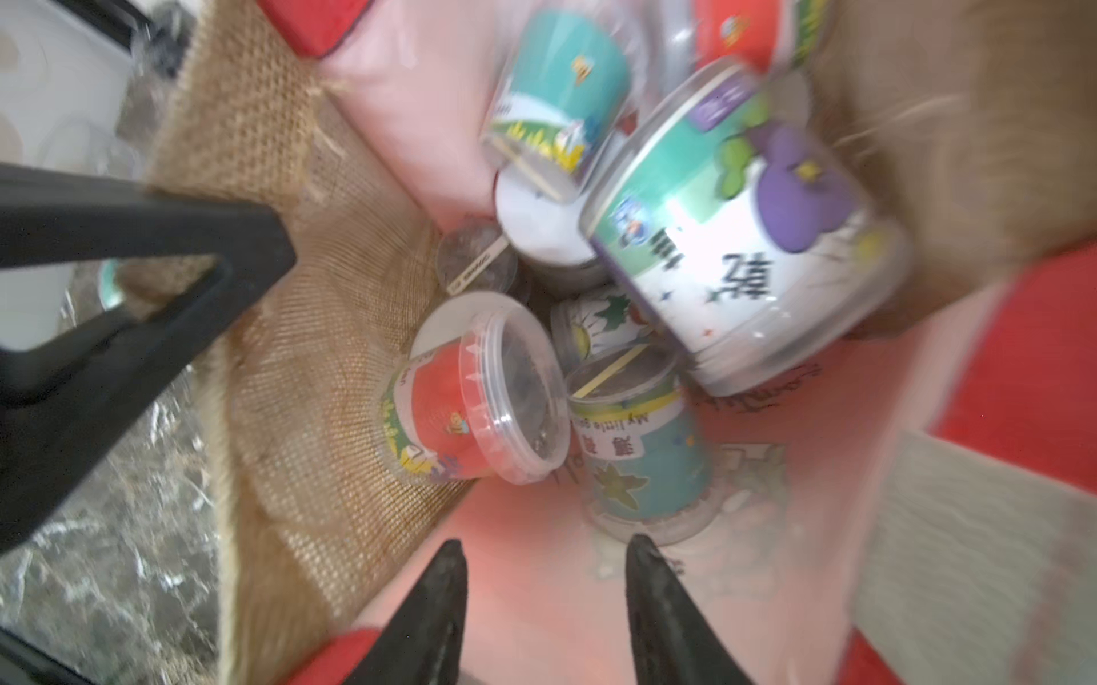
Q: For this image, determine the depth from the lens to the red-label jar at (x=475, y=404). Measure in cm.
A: about 13.6 centimeters
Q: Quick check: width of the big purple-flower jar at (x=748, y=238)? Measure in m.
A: about 0.089 meters
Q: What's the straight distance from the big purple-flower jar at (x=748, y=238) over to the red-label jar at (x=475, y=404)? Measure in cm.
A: about 10.3 centimeters
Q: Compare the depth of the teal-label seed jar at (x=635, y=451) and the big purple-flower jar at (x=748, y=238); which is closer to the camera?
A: the big purple-flower jar
